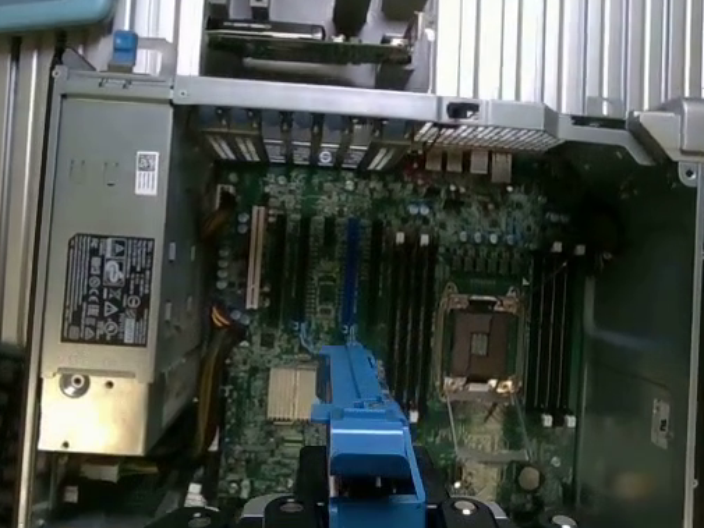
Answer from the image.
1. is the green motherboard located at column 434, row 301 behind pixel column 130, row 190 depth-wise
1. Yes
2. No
1.
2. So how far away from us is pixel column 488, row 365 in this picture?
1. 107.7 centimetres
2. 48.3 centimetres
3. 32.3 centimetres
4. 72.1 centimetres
2.
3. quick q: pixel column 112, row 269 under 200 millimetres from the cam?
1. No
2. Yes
1.
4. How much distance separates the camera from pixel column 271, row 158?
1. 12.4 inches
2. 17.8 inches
2.
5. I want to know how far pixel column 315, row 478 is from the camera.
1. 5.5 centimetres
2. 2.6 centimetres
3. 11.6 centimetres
3.
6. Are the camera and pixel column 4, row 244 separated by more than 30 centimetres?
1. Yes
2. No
1.
